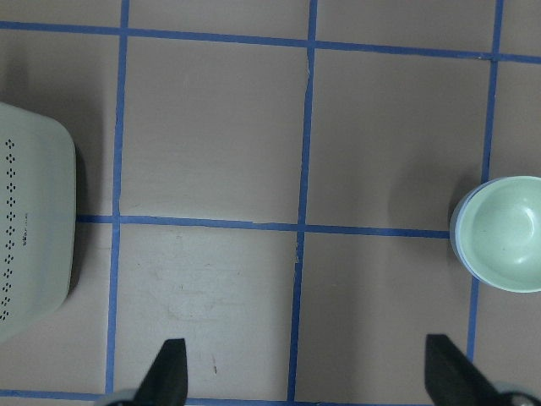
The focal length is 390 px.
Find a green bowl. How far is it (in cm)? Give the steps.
Location: (496, 219)
Edge pixels: (495, 179), (495, 286)
Apparent size = 286 - 179 = 107 px
Physical size ~ 12.8 cm
Distance from the camera = focal length * physical size / apparent size = 390 * 12.8 / 107 = 46.7 cm
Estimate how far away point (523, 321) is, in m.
0.531
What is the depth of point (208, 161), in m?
0.504
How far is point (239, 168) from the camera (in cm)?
50.6
